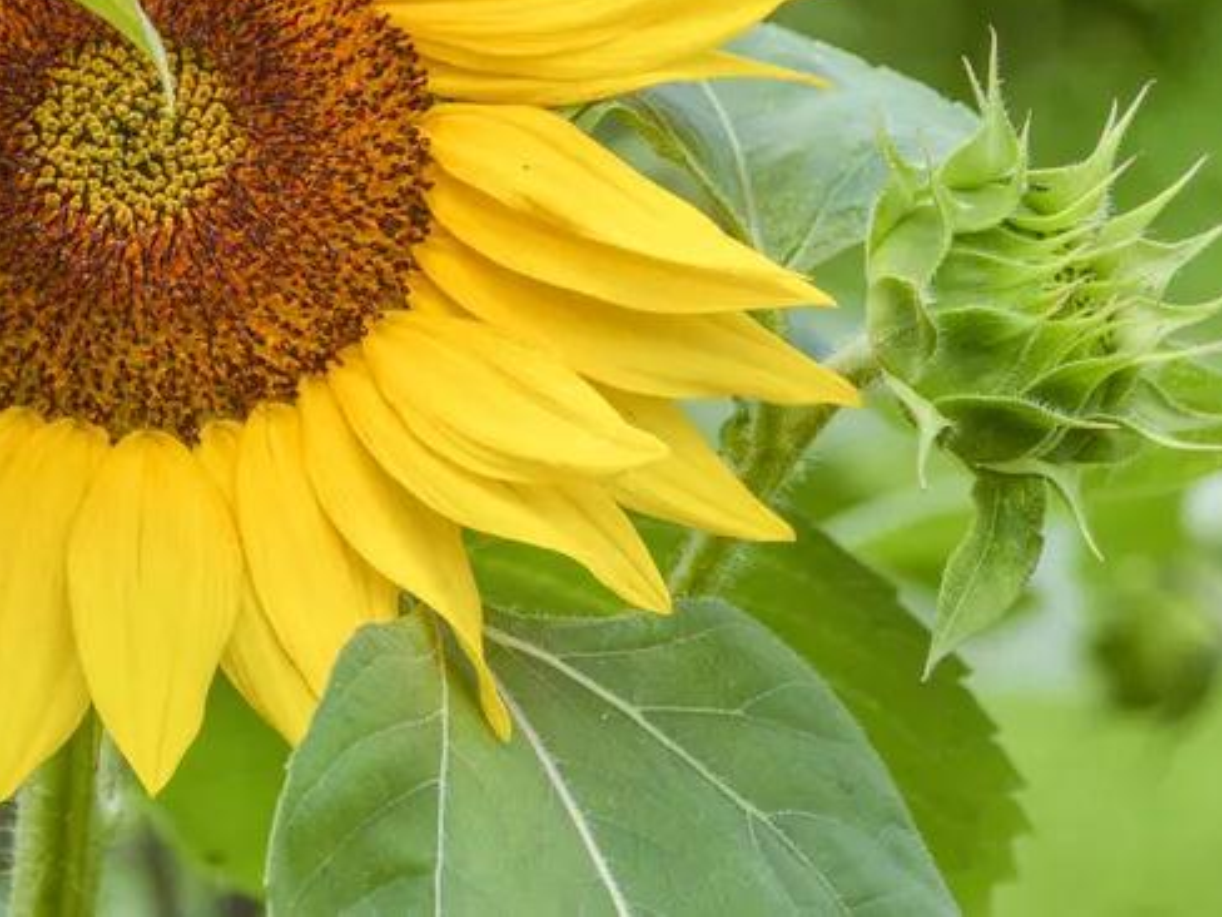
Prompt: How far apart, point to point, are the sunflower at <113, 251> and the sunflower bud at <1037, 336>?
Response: Roughly 120 millimeters

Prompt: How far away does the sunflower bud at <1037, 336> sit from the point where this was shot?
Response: Roughly 582 millimeters

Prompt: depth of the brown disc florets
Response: Roughly 641 millimeters

